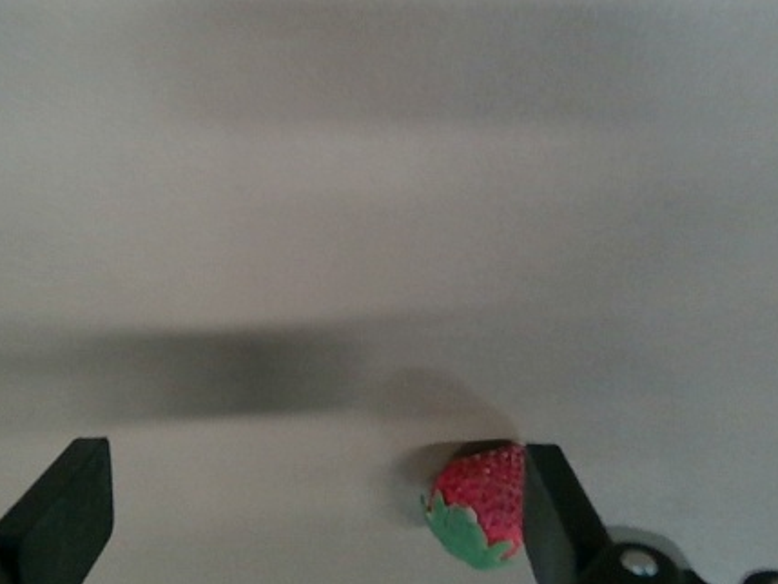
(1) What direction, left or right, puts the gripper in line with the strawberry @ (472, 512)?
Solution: My answer: right.
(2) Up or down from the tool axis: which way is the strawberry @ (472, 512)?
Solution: Move the gripper down.
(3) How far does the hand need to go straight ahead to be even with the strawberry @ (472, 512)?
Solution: Around 1.2 inches to go.
